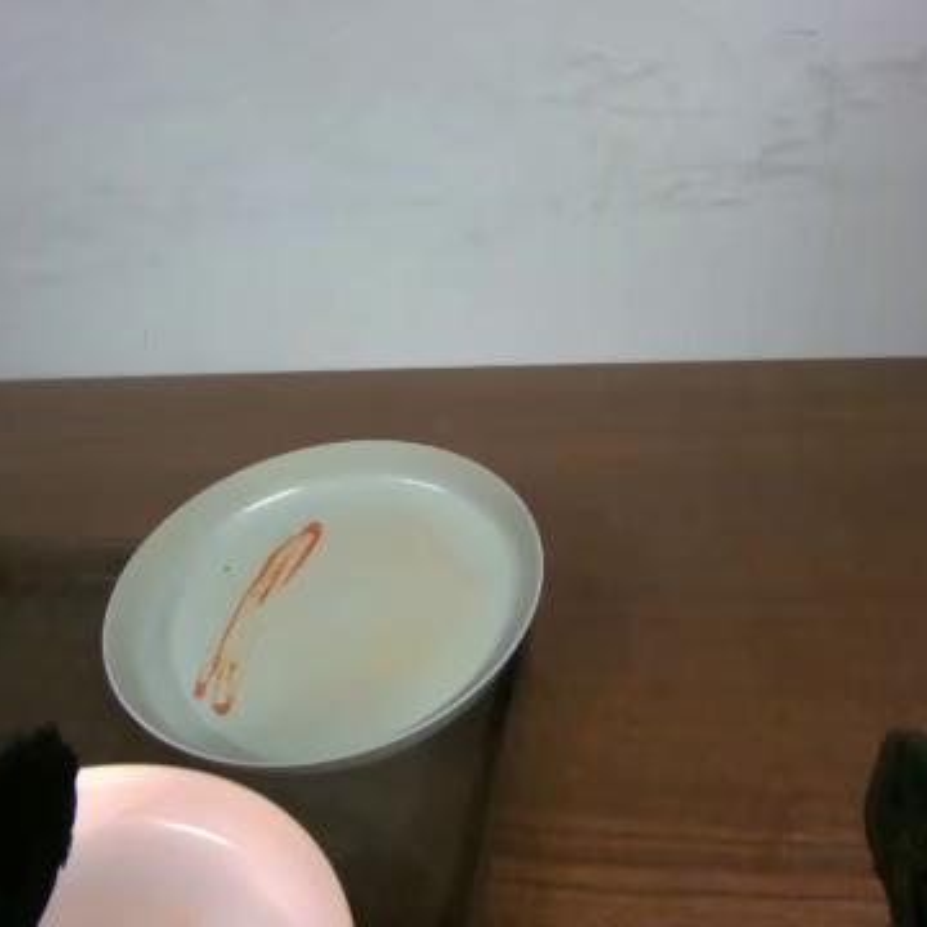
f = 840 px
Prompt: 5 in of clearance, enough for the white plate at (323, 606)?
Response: no

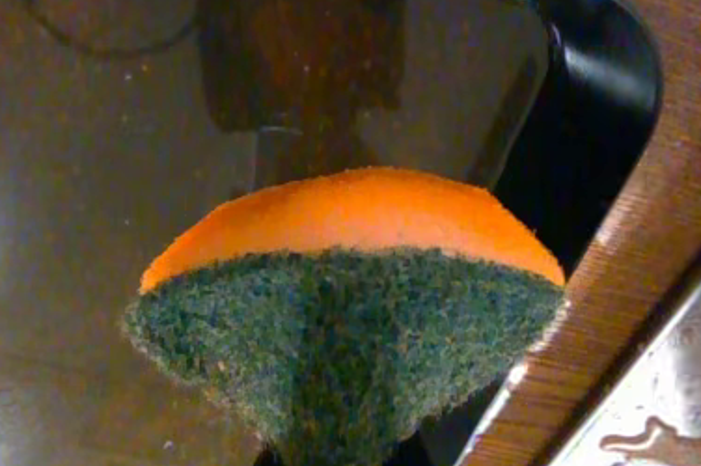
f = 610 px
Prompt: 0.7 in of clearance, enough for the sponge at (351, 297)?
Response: no

